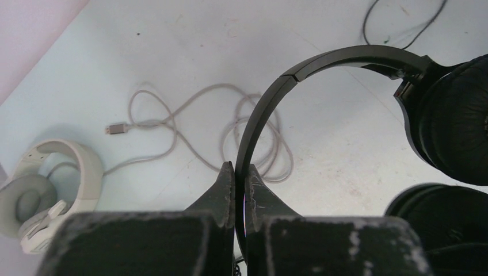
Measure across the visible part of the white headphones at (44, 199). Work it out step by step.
Actual size ≈ 19.8 cm
Opposite edges: (14, 237), (87, 147)
Apparent size = √((87 − 14)² + (237 − 147)²) = 116 px
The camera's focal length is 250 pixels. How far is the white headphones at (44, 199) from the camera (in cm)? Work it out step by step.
Depth = focal length × actual size / apparent size = 250 × 19.8 / 116 = 42.7 cm
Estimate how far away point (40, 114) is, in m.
0.524
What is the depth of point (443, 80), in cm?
12.0
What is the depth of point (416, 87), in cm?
12.8
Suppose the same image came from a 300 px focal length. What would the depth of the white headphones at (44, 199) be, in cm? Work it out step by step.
Depth = focal length × actual size / apparent size = 300 × 19.8 / 116 = 51.2 cm
